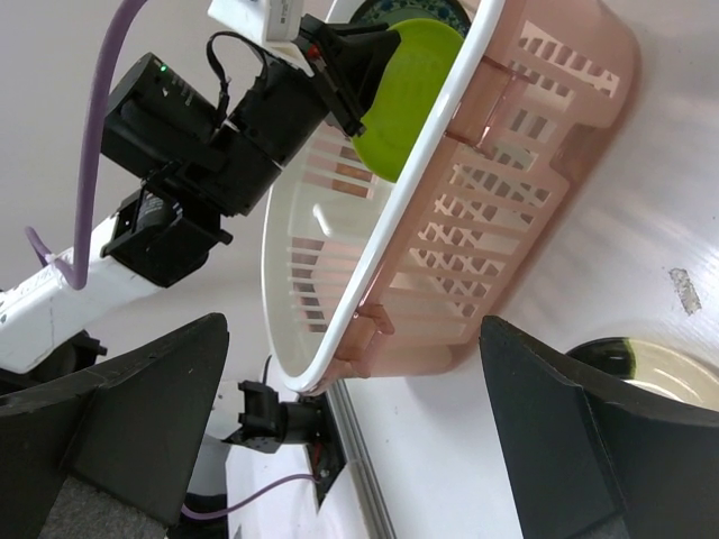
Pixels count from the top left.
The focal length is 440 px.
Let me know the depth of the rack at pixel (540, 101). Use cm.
27.4cm

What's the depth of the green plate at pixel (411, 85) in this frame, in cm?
41.3cm

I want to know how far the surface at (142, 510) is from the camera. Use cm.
9.4cm

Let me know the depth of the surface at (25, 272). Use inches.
27.9in

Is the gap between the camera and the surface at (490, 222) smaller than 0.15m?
nope

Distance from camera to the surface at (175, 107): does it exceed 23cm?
yep

